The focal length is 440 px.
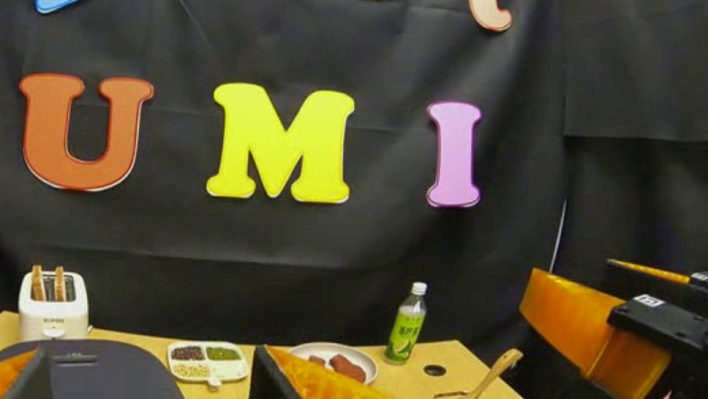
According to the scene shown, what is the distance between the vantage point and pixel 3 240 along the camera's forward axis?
70.8 cm

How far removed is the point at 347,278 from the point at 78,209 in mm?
649

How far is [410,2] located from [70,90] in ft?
2.82

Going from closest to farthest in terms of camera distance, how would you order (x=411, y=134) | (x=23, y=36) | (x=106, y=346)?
(x=106, y=346) → (x=23, y=36) → (x=411, y=134)

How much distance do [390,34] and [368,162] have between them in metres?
0.35

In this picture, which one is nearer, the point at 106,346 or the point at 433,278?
the point at 106,346

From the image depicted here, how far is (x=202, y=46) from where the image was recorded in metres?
0.84

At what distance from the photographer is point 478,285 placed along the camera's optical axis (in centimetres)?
110.1

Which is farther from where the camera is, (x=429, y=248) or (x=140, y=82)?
(x=429, y=248)

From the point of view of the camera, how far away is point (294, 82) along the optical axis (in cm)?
93.1

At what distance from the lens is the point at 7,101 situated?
67.5 cm

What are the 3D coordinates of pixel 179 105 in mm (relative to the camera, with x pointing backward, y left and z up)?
(-835, 359, 226)

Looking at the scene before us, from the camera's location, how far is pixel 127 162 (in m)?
0.81

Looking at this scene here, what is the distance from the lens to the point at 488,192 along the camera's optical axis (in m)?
1.10

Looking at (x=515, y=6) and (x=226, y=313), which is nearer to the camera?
(x=226, y=313)

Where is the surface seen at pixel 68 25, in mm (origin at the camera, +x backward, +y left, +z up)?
(-710, 579, 436)

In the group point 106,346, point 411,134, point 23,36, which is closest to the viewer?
point 106,346

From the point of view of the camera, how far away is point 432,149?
1.06 metres

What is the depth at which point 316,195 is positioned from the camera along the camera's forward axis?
989 millimetres

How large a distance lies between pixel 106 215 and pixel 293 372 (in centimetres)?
83.3

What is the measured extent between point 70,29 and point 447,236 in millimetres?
1059

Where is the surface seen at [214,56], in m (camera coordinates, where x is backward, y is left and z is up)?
(-0.851, 0.283, 0.350)

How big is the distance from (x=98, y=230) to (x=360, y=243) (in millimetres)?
597
